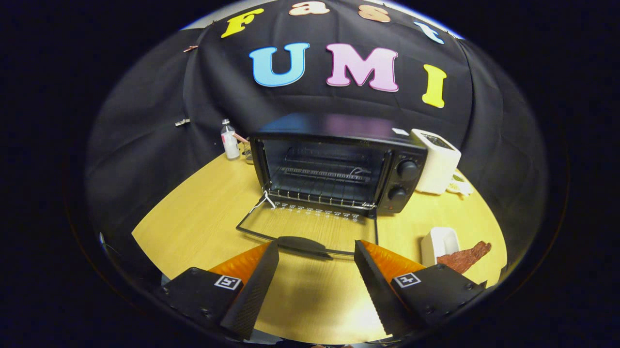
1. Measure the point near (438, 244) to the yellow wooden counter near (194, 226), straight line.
56.0cm
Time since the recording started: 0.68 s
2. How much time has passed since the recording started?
0.68 s
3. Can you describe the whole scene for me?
This is a fisheye view of a light wooden table with a black toaster oven whose door is folded down. A small bottle stands to the left of the oven, while a white box-shaped object, a smaller white container and a reddish-brown cloth-like item are on the right. Colorful letters spelling "Fast UMI" are on the black cloth behind the table, and two gripper jaws reach in from the bottom.
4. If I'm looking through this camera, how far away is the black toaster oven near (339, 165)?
Depth: 44.2cm.
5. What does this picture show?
A gripper's two jaws face an open black toaster oven on a light wooden table, with colorful letters on a black cloth behind it.
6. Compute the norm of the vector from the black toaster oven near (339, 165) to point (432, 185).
approx 29.2cm
